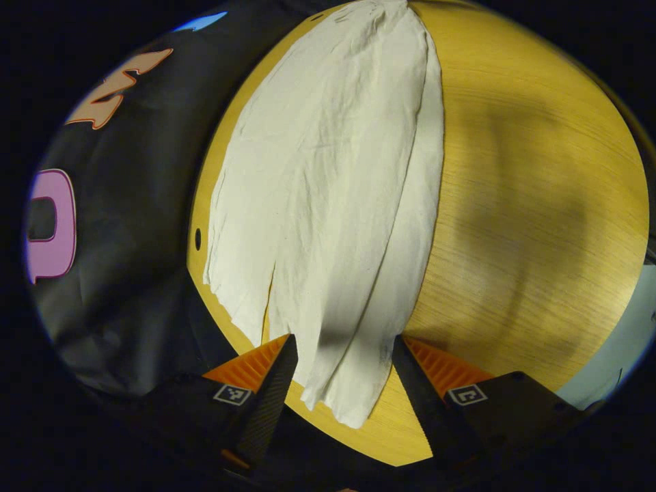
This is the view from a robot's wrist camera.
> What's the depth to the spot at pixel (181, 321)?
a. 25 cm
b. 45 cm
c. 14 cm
b
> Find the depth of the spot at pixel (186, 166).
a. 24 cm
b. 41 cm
b
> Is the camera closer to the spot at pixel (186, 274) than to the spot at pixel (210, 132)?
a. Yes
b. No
b
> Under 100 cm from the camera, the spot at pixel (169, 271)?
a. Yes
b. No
a
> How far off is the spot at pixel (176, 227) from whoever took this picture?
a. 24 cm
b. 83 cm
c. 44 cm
c
